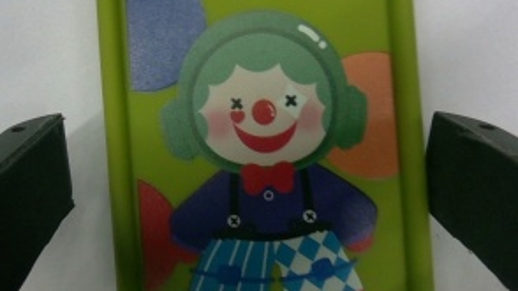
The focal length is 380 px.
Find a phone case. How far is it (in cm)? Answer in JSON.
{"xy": [258, 32], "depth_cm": 9.9}
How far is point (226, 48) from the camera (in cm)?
10.0
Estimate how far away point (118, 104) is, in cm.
10.2
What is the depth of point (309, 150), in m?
0.10
